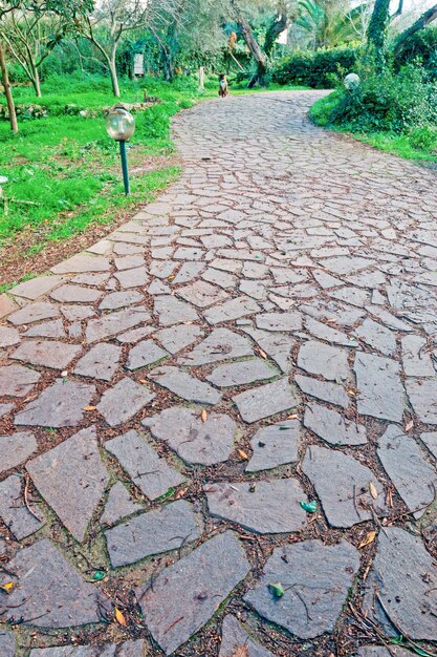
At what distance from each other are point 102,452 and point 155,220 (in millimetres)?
3255

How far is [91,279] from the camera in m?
3.64

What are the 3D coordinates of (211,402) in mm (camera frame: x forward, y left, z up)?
(2381, 39, -388)

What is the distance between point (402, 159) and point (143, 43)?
16.7 meters

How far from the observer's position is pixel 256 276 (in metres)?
3.69

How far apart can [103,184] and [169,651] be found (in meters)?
5.67

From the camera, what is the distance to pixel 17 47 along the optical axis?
1559 cm

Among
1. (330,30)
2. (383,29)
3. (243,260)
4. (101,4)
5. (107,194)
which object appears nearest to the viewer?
(243,260)

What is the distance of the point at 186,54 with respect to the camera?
1902 cm

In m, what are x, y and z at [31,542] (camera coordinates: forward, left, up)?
(1.72, 0.71, -0.81)

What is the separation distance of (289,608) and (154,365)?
58.1 inches

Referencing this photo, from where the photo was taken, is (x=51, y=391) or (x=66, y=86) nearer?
(x=51, y=391)

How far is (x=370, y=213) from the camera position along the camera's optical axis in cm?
518

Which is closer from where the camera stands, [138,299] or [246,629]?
[246,629]

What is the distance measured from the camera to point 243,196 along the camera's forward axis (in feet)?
18.6

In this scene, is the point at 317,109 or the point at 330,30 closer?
the point at 317,109

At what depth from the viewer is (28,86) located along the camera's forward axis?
19.2 m

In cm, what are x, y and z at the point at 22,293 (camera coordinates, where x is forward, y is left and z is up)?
(344, 149, 27)

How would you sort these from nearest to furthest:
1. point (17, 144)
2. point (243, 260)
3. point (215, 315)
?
1. point (215, 315)
2. point (243, 260)
3. point (17, 144)

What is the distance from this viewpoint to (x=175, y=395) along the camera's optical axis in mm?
2434

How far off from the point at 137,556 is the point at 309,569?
63 centimetres

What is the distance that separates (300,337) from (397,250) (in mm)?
1905

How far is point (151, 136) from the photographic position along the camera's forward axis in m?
9.17
